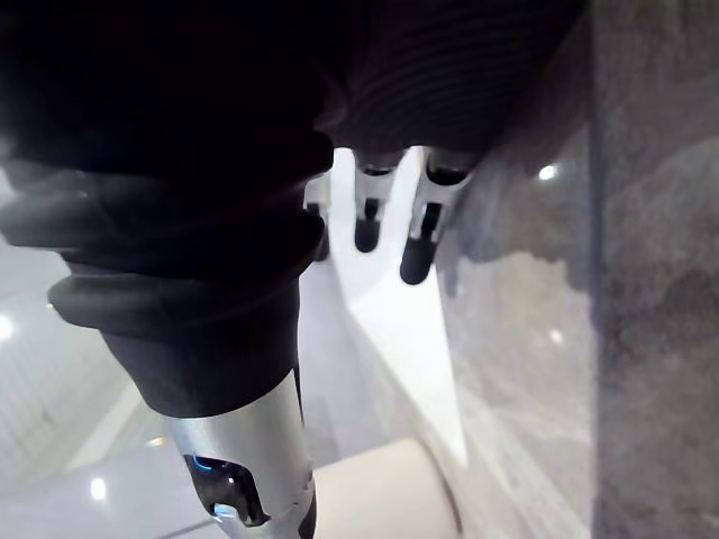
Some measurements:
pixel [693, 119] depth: 85 mm
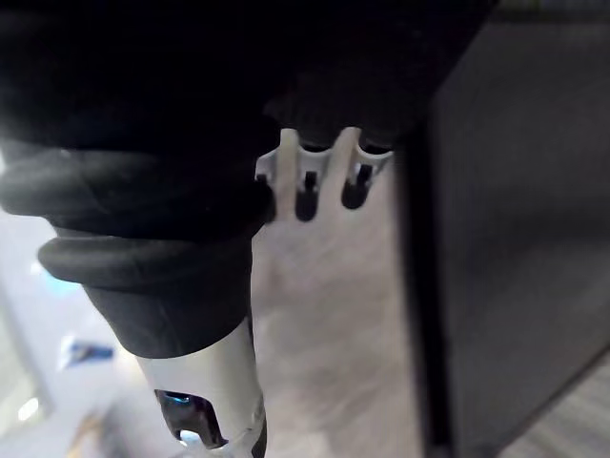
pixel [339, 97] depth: 76 mm
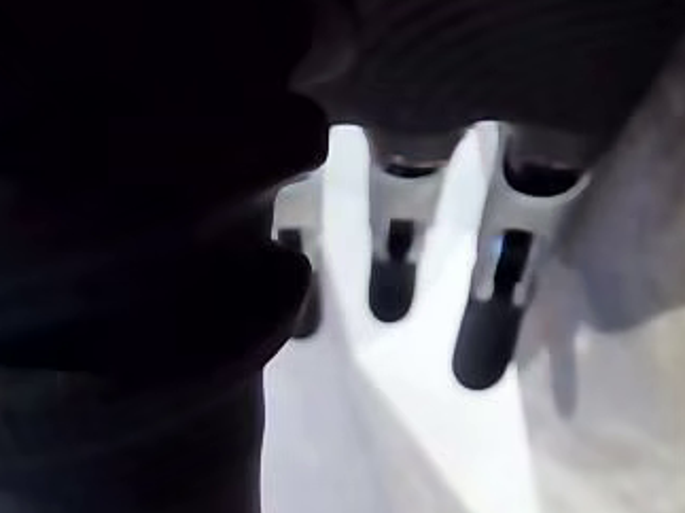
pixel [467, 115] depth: 92 mm
